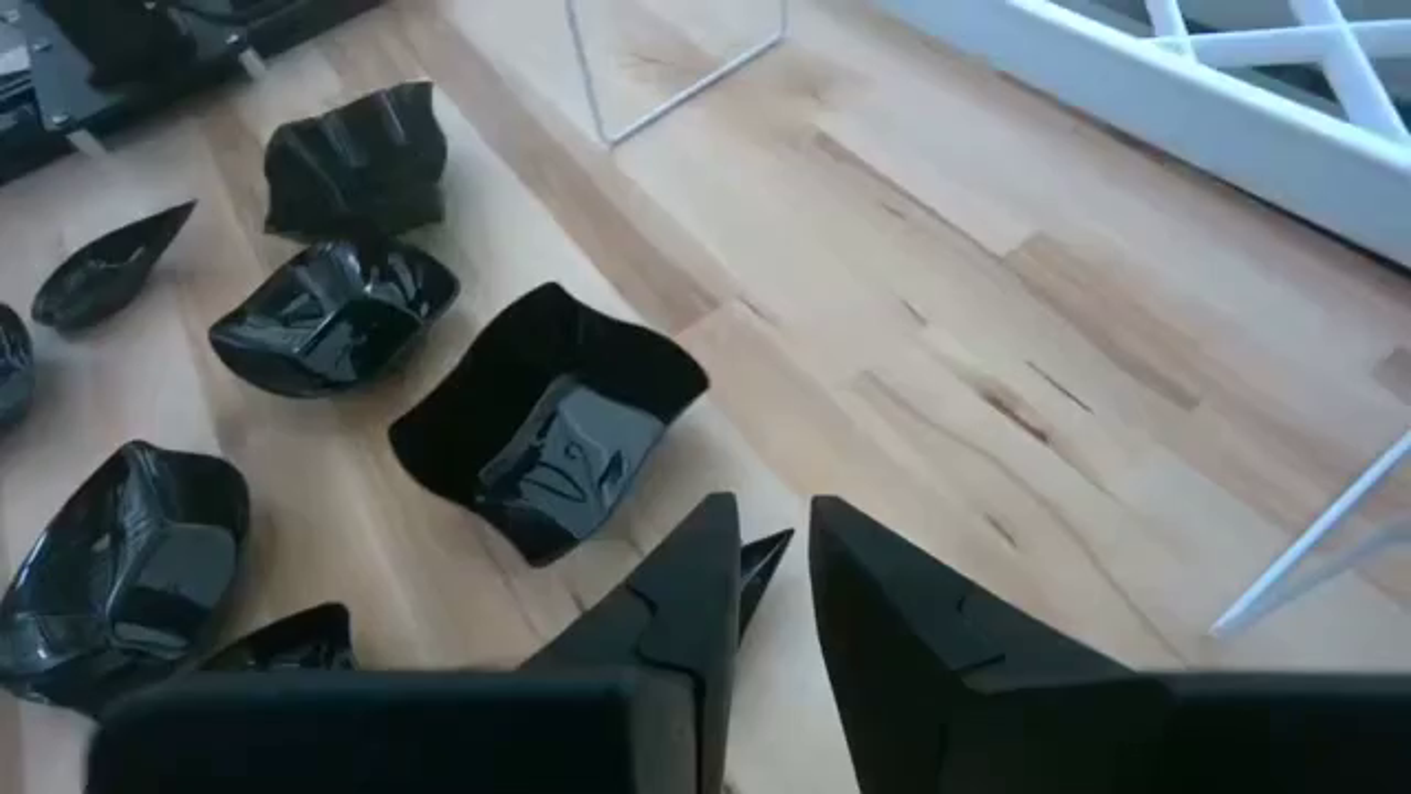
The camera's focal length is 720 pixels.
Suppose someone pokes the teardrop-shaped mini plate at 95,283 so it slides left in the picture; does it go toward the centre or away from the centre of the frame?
away from the centre
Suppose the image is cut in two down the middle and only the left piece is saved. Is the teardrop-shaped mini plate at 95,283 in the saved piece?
yes
